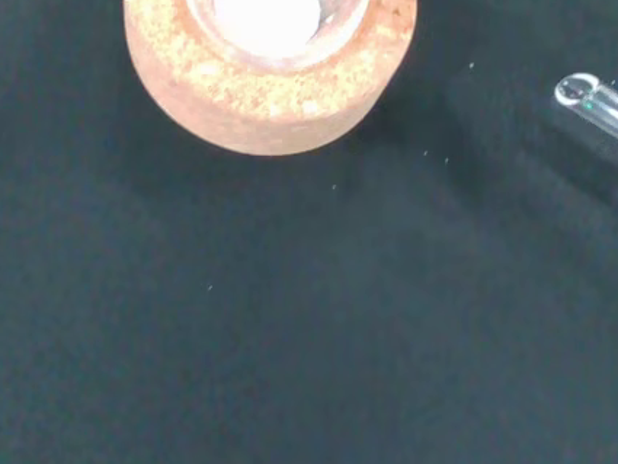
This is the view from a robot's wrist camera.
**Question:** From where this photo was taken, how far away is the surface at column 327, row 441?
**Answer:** 0.240 metres

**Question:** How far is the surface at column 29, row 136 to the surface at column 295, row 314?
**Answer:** 0.086 metres

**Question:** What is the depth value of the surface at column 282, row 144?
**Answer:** 0.250 metres

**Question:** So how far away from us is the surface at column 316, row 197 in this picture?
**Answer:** 0.256 metres

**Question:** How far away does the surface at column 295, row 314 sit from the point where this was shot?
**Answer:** 0.247 metres

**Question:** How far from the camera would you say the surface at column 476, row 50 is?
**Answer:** 0.278 metres

